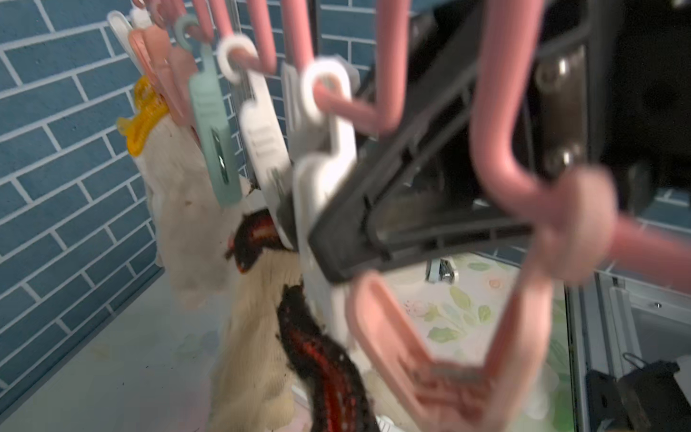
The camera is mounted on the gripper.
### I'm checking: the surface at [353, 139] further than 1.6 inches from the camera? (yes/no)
yes

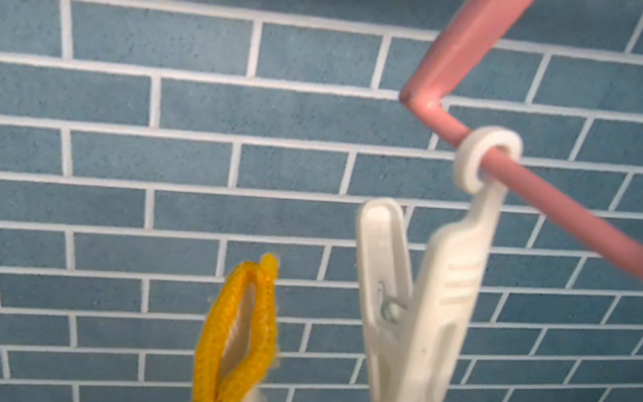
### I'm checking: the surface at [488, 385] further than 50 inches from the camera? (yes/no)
no

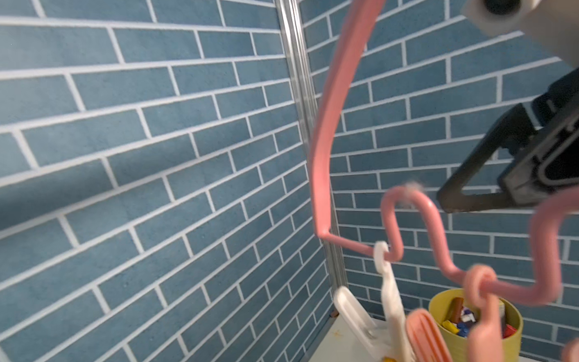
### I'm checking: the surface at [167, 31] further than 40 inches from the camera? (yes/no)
no

